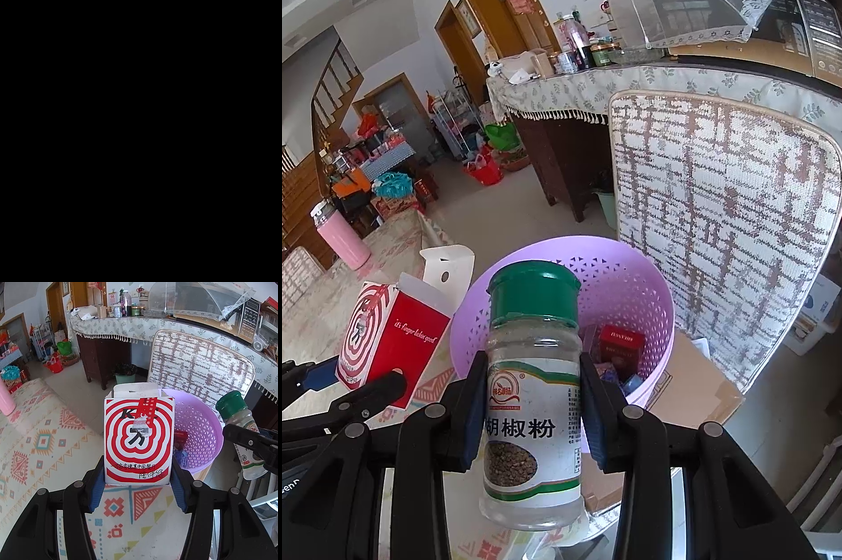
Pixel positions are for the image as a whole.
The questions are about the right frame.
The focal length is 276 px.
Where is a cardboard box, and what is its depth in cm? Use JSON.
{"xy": [692, 382], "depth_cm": 37.5}
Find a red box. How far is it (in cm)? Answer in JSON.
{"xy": [621, 344], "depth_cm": 31.9}
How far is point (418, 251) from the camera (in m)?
0.482
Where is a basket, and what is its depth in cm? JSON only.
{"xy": [626, 273], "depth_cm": 29.8}
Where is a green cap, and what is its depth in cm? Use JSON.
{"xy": [534, 296], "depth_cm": 10.6}
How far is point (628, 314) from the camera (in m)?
0.337
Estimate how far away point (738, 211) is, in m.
0.285
